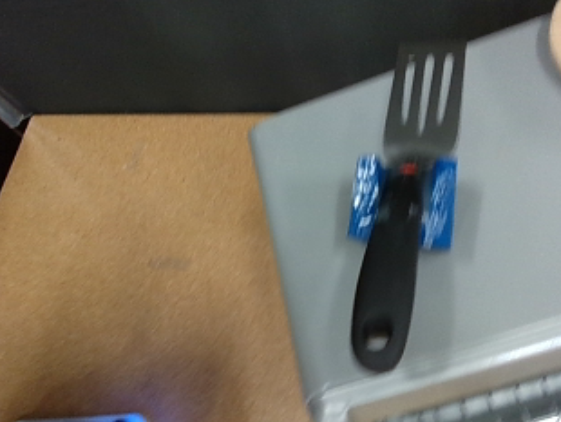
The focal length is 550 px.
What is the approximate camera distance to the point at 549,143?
0.307 metres

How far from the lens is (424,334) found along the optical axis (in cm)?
28.1

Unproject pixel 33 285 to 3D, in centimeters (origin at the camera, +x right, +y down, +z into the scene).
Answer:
(-28.9, 8.7, 65.7)

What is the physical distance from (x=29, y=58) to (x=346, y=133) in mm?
491

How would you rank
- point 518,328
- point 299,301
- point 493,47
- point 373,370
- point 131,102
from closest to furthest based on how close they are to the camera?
point 373,370
point 518,328
point 299,301
point 493,47
point 131,102

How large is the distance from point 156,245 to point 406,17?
0.363 meters

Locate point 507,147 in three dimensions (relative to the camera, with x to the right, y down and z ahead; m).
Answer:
(0.129, -0.036, 0.313)

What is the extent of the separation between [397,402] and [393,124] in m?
0.161

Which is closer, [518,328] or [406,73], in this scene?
[518,328]

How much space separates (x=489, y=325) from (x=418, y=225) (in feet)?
0.217

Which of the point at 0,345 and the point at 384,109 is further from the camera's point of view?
the point at 0,345

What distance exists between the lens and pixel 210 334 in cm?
57.6

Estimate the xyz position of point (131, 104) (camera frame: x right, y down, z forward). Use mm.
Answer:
(-193, -138, 720)

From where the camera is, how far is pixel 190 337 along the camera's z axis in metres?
0.580

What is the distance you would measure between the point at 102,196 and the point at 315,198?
43.3 cm

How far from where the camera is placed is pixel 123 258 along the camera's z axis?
64.4 centimetres

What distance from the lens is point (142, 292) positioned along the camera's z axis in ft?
2.026

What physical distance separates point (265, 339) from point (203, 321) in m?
0.071

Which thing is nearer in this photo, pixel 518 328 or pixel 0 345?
pixel 518 328

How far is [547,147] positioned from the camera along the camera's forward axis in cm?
30.7

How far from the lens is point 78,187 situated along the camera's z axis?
2.318 ft

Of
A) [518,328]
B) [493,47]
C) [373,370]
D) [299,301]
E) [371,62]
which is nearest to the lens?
[373,370]

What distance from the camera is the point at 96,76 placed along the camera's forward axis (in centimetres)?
68.2
